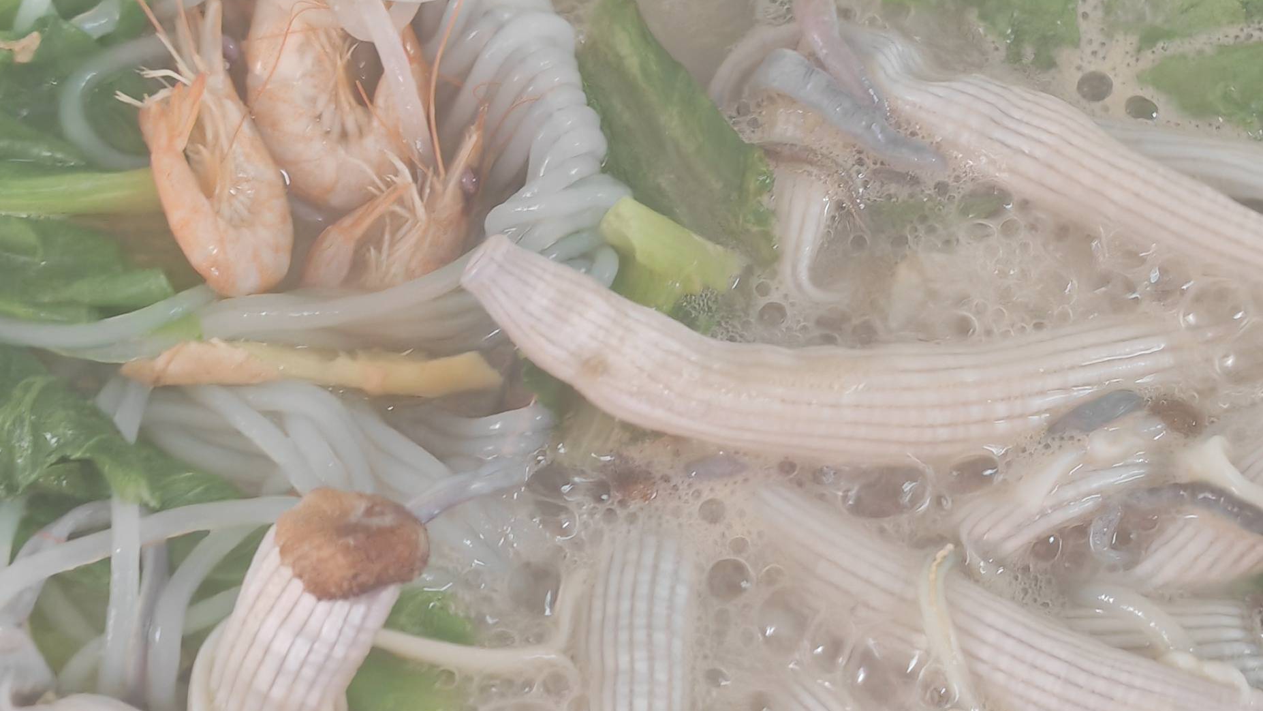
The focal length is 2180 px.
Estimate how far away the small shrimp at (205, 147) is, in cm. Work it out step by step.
Edges: (177, 17), (277, 285)
Actual size ≈ 4.0 cm
Apparent size = √((277 - 177)² + (285 - 17)²) = 286 px
Depth = focal length · actual size / apparent size = 2180 · 4.0 / 286 = 30.5 cm
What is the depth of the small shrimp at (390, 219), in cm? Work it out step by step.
Edges: (301, 283), (482, 152)
Actual size ≈ 3.2 cm
Apparent size = √((482 - 301)² + (283 - 152)²) = 223 px
Depth = focal length · actual size / apparent size = 2180 · 3.2 / 223 = 31.3 cm
